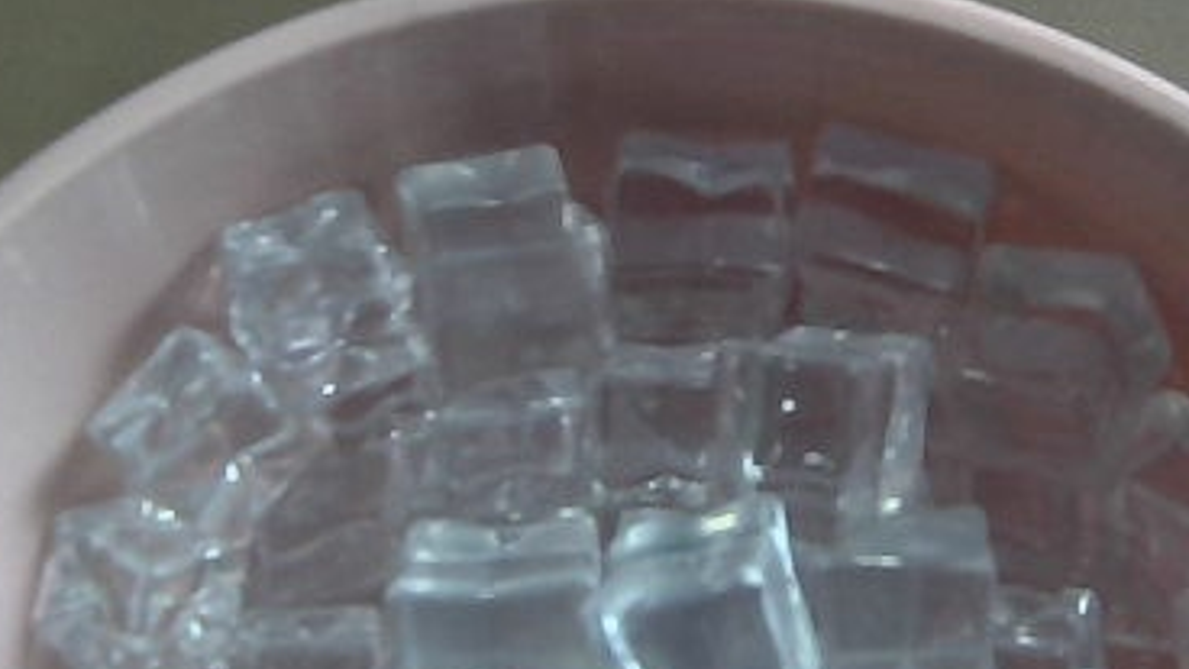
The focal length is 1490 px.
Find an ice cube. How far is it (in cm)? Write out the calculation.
Location: (702, 612)
Endpoints: (616, 655), (808, 627)
Apparent span = sqrt((808 - 616)^2 + (655 - 627)^2) = 194 px
Actual span: about 2.3 cm
Distance from the camera = focal length * actual span / apparent span = 1490 * 2.3 / 194 = 17.7 cm
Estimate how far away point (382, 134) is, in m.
0.17
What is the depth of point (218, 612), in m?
0.19
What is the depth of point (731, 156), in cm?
19.1
